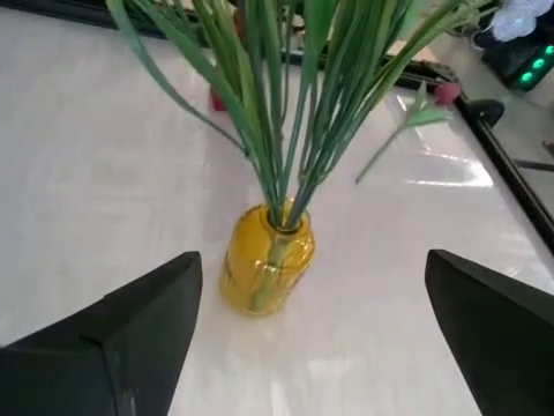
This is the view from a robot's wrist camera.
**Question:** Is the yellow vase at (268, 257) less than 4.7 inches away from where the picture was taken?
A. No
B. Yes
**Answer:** A

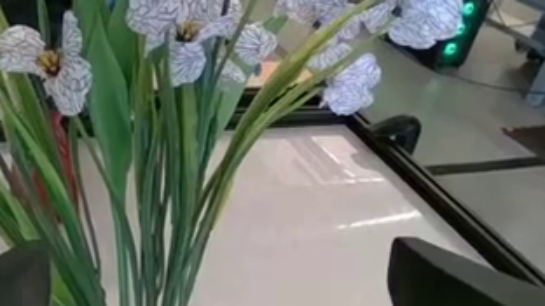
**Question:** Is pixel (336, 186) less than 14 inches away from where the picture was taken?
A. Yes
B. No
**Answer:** B

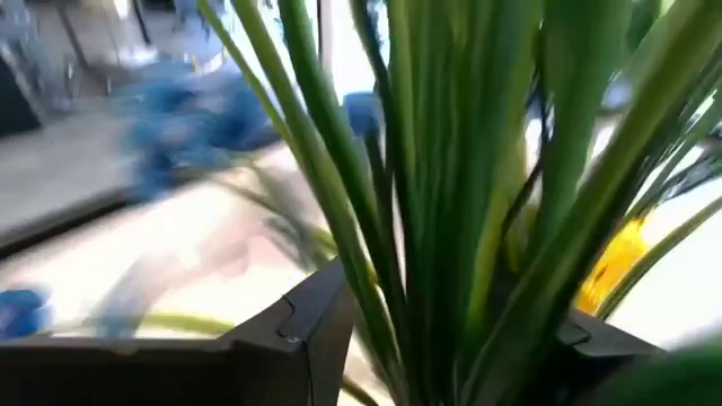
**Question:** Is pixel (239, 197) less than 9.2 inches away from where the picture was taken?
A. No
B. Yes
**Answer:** A

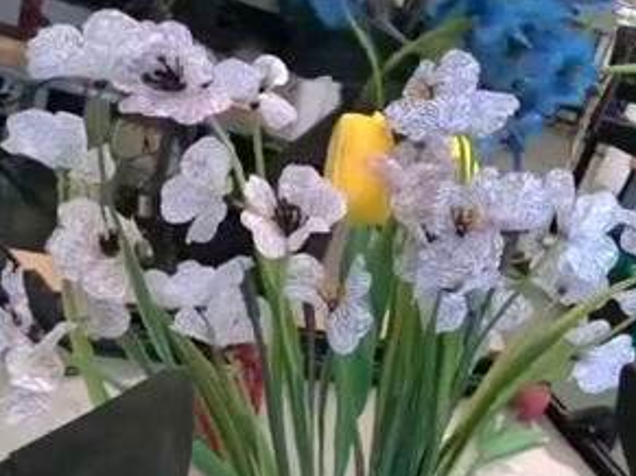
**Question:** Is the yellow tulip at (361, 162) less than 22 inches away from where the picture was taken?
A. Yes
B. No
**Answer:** A

